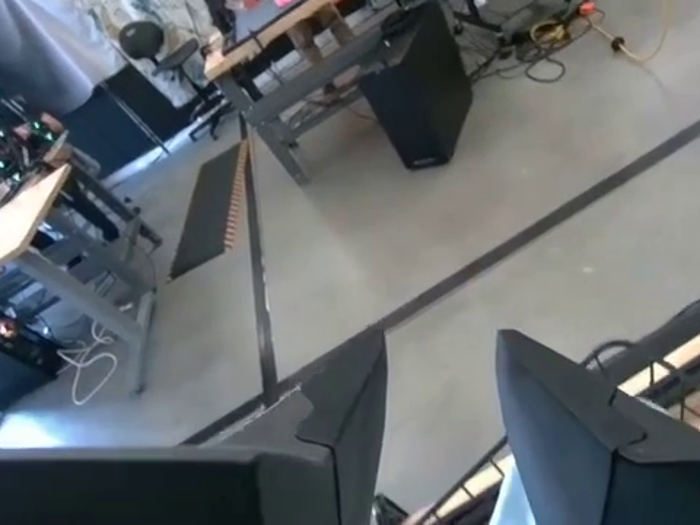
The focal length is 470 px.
depth order the spot at pixel (572,339) vs the spot at pixel (24,149) - farther - the spot at pixel (24,149)
farther from camera (the spot at pixel (394,340) vs the spot at pixel (31,124)) - the spot at pixel (31,124)
the spot at pixel (183,368)–the spot at pixel (31,124) distance - 2.00 meters
the spot at pixel (123,428) depth from viewpoint - 2.30 meters
line length the spot at pixel (572,339) to the spot at pixel (24,149) - 3.23 meters
depth reading for the spot at pixel (183,368) - 2.36 meters
the spot at pixel (280,133) range from camera - 2.91 meters
distance between the spot at pixel (123,428) and the spot at pixel (394,340) - 1.42 meters
